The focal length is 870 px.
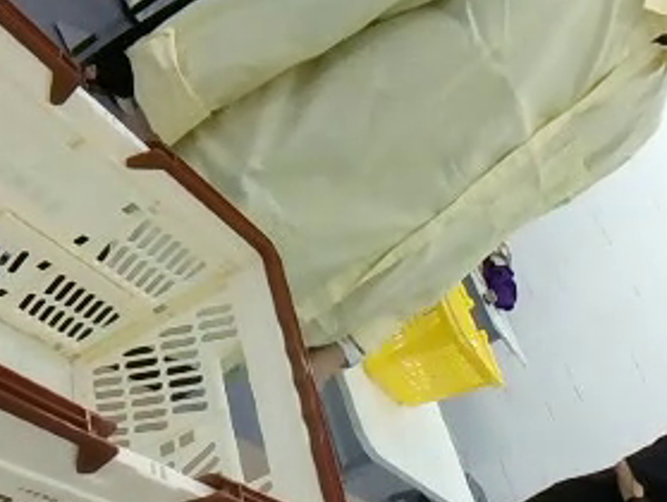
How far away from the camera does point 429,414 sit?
176.4 centimetres

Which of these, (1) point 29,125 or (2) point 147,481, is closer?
(2) point 147,481

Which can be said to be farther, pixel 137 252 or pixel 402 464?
pixel 402 464

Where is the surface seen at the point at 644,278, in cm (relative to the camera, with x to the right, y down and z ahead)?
(170.8, 12.2, 456.7)

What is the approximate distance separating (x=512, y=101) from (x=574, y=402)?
3879 mm

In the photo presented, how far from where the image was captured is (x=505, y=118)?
87.2 cm

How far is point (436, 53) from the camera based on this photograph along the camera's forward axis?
84.5 centimetres

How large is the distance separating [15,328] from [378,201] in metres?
0.409

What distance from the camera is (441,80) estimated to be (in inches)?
33.58

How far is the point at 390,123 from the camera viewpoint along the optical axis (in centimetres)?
87.2

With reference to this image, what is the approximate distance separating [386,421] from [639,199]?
374.1 centimetres

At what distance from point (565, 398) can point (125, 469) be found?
440.3cm

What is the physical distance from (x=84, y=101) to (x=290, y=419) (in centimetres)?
24.6

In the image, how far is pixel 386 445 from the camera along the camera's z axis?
1411 mm

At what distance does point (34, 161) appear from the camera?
1.733 feet

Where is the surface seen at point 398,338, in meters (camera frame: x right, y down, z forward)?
(0.117, 0.156, 1.550)

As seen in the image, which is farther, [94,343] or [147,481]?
[94,343]

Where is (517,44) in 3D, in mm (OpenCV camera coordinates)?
(184, -210, 843)

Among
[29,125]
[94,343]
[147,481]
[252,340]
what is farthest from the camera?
[94,343]

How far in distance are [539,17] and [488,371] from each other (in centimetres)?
85.3

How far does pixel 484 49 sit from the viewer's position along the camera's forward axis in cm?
84.2

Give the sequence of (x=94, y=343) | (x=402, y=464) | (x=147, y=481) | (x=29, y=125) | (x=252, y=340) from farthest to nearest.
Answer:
(x=402, y=464) > (x=94, y=343) > (x=252, y=340) > (x=29, y=125) > (x=147, y=481)

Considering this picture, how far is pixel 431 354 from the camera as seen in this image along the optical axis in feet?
5.040
